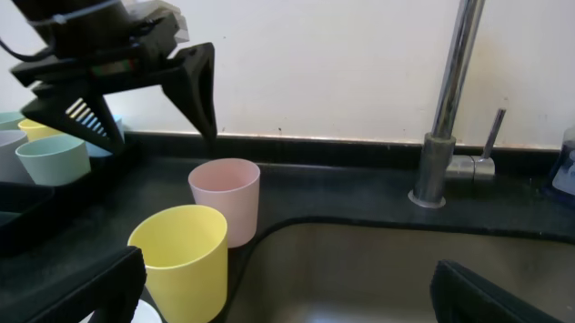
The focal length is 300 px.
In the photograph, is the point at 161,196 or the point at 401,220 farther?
the point at 161,196

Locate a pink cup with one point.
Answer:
(226,200)

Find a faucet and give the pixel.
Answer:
[448, 99]

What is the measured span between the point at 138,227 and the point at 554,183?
1.731 ft

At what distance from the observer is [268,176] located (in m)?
0.481

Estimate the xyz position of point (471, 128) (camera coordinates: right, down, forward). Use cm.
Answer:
(28.9, -5.1, 46.5)

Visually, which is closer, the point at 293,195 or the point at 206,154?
the point at 293,195

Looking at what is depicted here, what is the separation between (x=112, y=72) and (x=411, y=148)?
414 mm

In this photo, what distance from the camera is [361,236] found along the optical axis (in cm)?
38.1

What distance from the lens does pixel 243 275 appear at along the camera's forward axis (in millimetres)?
308

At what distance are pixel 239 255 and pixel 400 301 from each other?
0.237 metres

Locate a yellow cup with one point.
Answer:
(181,260)

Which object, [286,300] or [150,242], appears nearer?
[150,242]

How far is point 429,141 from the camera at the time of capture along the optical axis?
14.70 inches

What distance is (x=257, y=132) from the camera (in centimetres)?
51.2

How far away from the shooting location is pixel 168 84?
20.2 cm

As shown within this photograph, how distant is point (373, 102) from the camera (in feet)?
1.518

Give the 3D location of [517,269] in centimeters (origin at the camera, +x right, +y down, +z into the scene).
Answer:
(28.6, 13.5, 36.6)

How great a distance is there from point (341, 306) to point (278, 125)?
28.9 cm

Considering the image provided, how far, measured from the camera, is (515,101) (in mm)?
439
